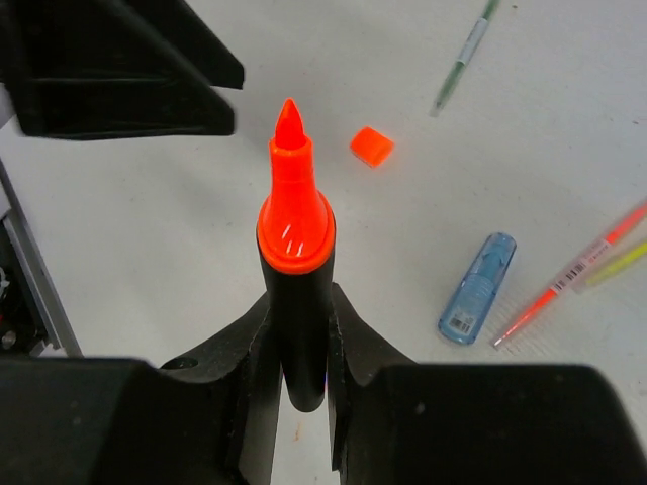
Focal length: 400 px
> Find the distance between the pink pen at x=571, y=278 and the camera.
Around 26.3 cm.
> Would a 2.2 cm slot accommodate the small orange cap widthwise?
No.
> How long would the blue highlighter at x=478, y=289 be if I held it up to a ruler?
Around 8.6 cm.
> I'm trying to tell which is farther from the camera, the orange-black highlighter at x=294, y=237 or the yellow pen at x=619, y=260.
The yellow pen.
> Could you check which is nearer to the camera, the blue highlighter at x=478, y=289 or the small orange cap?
The blue highlighter.
